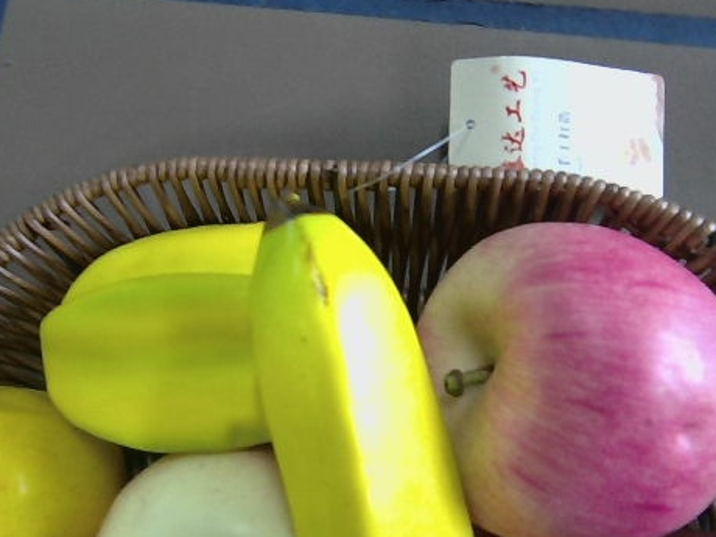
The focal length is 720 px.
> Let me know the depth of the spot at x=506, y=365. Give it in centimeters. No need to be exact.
17 centimeters.
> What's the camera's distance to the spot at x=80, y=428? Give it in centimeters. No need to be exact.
20 centimeters.
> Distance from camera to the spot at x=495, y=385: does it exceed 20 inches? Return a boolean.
False
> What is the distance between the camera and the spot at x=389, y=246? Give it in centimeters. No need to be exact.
23 centimeters.
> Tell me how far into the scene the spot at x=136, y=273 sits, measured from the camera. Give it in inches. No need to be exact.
8 inches.
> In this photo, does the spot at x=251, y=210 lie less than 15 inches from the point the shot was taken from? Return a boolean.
True
